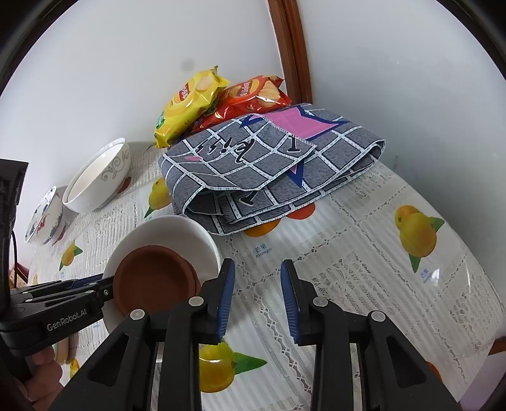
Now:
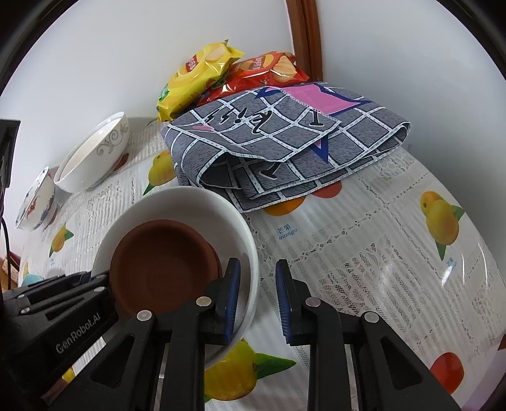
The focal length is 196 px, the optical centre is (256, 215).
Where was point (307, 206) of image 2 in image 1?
[282, 227]
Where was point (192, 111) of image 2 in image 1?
[185, 140]
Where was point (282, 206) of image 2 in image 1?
[260, 228]
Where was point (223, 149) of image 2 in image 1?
[202, 185]
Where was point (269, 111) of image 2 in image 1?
[252, 140]
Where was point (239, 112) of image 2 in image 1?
[225, 142]
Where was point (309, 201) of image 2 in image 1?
[284, 223]
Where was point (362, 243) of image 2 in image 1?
[330, 259]
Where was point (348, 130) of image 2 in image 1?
[323, 153]
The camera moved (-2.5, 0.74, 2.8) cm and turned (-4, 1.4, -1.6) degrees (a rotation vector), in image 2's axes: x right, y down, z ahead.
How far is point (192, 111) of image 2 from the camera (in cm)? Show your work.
In image 1: (185, 140)
Lens distortion: too large to triangulate
Estimated depth: about 23.4 cm
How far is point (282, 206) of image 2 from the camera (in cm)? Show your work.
In image 1: (260, 228)
Lens distortion: small
Corrected for the turn = (260, 228) rotated by (4, -1.4, 1.6) degrees = (255, 214)
Disparity in x = 255 - 282 = -27 px
Pixels from centre = 255 - 256 = -1 px
Depth = (focal length * move right - pixels from centre * move ahead) / disparity = (196 * (-2.5) - (-1) * 2.8) / (-27) = (-490 - (-2.8)) / (-27) = -487.2 / (-27) = 18.0 cm
